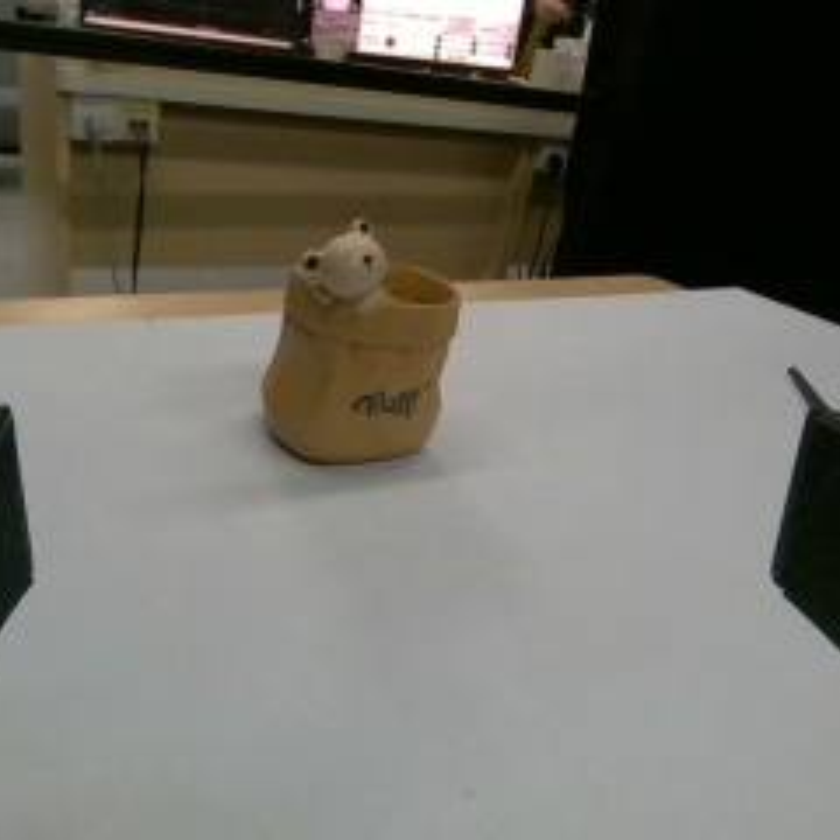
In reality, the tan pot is 7.5 cm wide.
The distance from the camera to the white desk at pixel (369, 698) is 22.7 cm.
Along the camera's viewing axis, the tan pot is 32.4 cm out.
